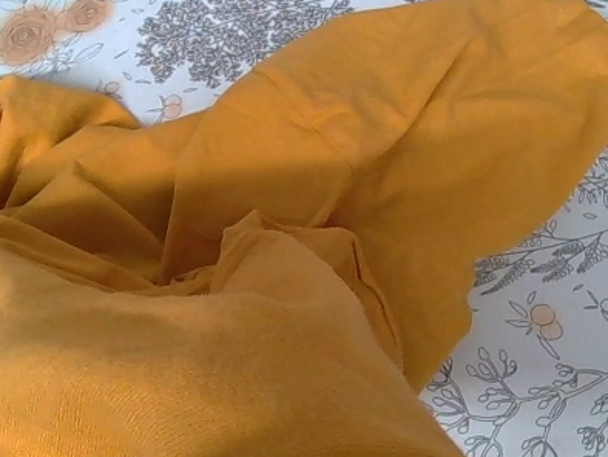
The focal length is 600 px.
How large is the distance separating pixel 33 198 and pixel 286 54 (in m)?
0.151

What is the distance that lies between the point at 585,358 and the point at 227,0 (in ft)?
0.917

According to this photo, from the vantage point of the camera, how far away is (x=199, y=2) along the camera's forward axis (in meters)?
0.373

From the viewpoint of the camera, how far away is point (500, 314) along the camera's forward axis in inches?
10.97

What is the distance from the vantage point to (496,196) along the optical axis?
0.287 m

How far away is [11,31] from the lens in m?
0.388

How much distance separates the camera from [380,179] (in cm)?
29.4

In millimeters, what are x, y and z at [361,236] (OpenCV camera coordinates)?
(28, 4, 293)

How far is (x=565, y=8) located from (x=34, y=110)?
0.282 m

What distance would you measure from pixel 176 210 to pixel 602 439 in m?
0.221

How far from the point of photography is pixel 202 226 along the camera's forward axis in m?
0.305

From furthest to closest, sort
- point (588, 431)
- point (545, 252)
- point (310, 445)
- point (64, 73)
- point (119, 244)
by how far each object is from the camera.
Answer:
point (64, 73)
point (119, 244)
point (545, 252)
point (588, 431)
point (310, 445)

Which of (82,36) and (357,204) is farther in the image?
(82,36)

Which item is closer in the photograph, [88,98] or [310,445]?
[310,445]

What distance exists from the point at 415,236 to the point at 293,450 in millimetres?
219

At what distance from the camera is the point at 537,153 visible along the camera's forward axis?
0.288 meters

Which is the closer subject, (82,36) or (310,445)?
(310,445)

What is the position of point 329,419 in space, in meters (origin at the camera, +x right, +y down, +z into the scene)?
(0.003, 0.026, 0.080)

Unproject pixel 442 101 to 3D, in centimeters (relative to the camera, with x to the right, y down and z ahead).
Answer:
(6.7, -6.2, 29.9)

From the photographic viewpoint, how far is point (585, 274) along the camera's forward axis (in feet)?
0.917

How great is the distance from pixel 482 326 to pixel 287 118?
137 mm

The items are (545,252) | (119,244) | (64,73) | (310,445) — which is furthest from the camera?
(64,73)

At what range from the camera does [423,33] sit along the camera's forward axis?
1.044 ft
